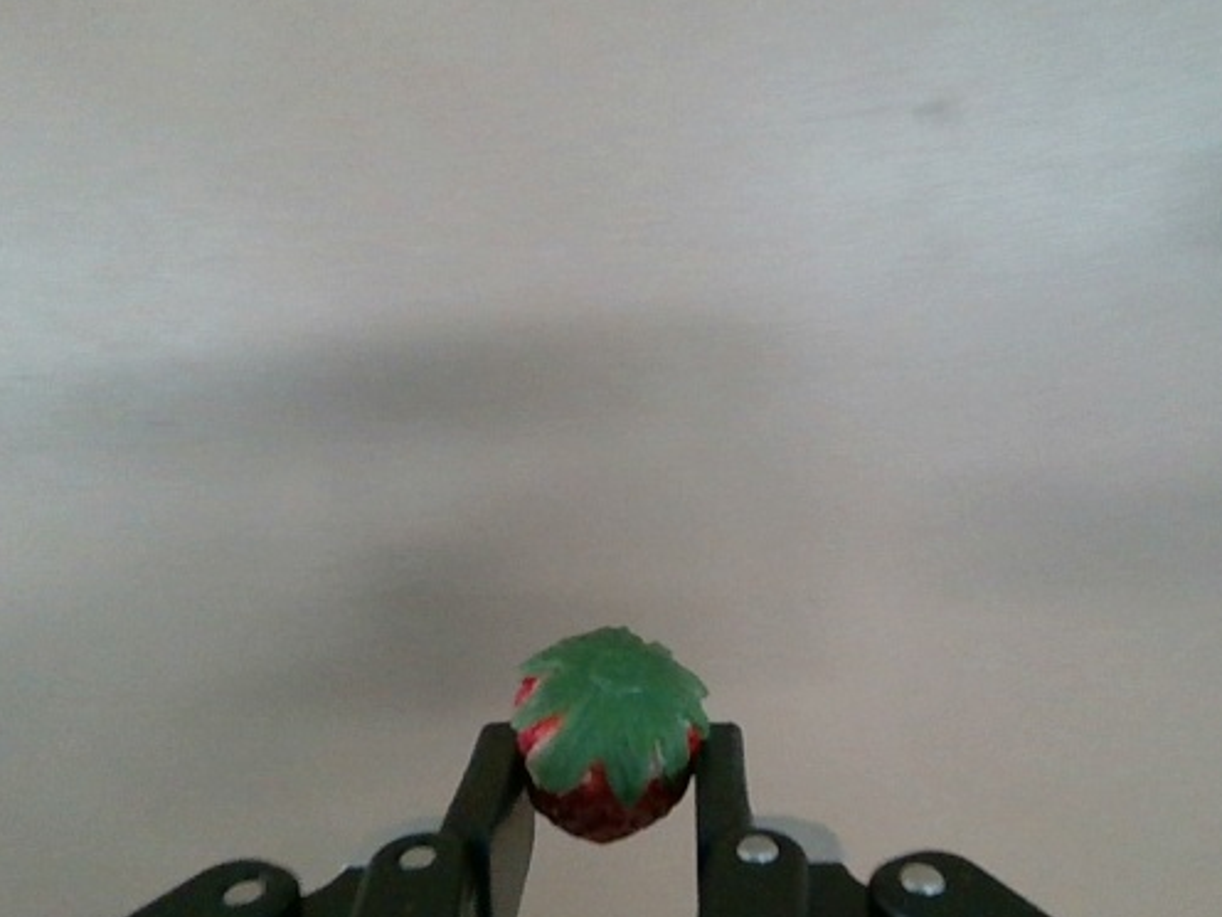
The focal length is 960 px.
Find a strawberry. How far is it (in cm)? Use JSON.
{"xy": [609, 723], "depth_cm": 14.2}
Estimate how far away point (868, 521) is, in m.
0.290
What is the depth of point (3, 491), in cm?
29.8
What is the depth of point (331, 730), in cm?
30.7
